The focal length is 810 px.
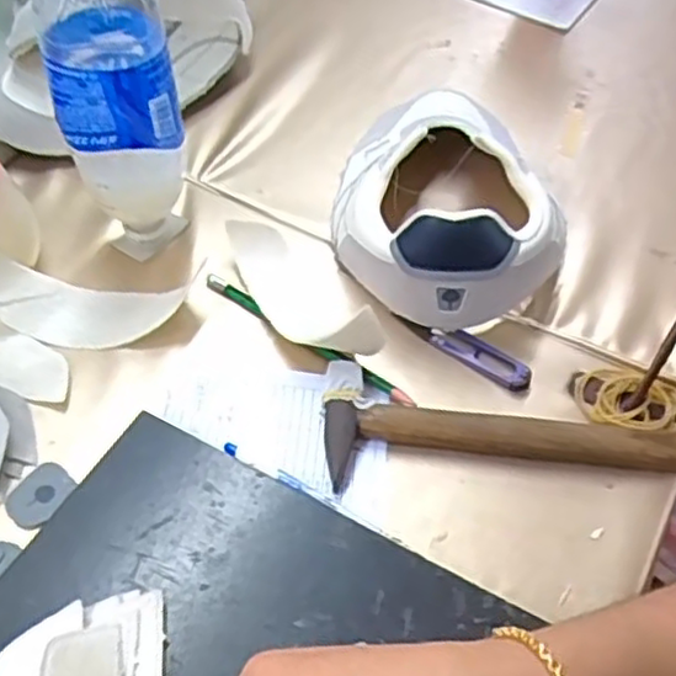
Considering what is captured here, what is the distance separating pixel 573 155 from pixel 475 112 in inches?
3.46

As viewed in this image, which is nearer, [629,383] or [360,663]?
[360,663]

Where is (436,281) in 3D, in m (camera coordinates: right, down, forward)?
(0.061, -0.035, 0.509)

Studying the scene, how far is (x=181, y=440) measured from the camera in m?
0.462

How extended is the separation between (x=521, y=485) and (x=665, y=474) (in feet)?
0.285

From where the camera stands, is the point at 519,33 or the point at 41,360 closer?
the point at 41,360

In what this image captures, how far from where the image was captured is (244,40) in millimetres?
696

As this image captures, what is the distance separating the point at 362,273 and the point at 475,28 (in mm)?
355

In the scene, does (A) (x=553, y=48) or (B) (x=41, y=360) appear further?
(A) (x=553, y=48)

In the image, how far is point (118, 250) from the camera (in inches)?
22.82

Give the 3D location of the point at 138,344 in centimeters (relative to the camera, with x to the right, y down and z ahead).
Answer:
(-13.0, 0.4, 52.8)

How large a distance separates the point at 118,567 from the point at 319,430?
0.144 metres

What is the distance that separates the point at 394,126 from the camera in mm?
640

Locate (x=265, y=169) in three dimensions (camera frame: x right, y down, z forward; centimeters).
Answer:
(-5.7, -13.2, 64.1)

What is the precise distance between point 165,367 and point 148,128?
14.7cm

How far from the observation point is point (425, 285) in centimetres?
51.4

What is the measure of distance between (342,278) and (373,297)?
2.8 cm

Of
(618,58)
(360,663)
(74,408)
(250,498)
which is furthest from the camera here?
(618,58)

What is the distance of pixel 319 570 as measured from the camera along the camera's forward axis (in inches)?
16.39

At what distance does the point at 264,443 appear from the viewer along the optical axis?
0.490 metres

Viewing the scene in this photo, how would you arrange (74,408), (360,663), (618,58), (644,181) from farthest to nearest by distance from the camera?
(618,58) → (644,181) → (74,408) → (360,663)

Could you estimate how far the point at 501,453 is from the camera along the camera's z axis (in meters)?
0.484

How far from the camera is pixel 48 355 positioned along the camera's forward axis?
0.514 meters
